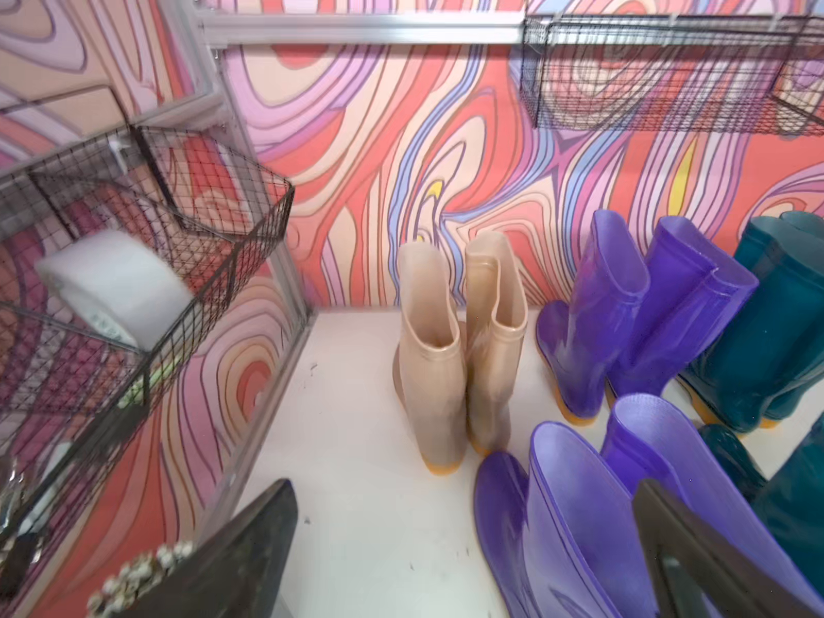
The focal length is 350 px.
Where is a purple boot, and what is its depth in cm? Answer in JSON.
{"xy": [583, 333], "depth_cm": 43.5}
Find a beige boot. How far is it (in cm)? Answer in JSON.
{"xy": [429, 359], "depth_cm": 29.7}
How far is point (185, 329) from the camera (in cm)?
24.8
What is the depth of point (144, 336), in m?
0.25
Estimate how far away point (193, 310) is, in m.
0.25
